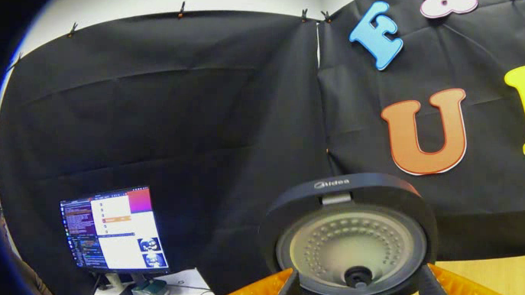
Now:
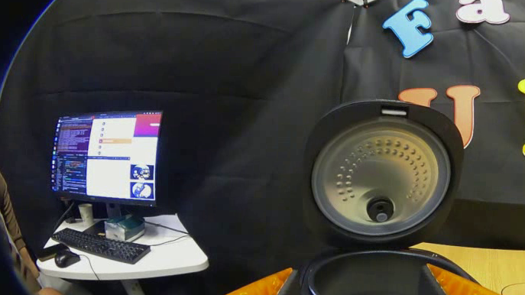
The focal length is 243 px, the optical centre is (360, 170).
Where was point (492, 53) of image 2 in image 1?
[469, 46]
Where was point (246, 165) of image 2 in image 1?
[247, 213]
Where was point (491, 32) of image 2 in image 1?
[462, 23]
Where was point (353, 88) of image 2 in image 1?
[334, 113]
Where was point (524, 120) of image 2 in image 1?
[519, 116]
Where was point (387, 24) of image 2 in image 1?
[353, 36]
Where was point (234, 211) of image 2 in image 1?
[248, 258]
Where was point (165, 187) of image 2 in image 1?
[174, 252]
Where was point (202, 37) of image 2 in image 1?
[168, 96]
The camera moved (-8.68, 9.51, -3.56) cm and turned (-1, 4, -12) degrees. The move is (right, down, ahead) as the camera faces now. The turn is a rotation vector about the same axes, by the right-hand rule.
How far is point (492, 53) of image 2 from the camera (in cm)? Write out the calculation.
Same point in image 1: (469, 46)
Lens distortion: too large to triangulate
Depth by eye ≈ 68.2 cm
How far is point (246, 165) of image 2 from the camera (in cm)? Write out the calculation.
Same point in image 1: (247, 213)
Lens distortion: too large to triangulate
Depth by eye ≈ 85.9 cm
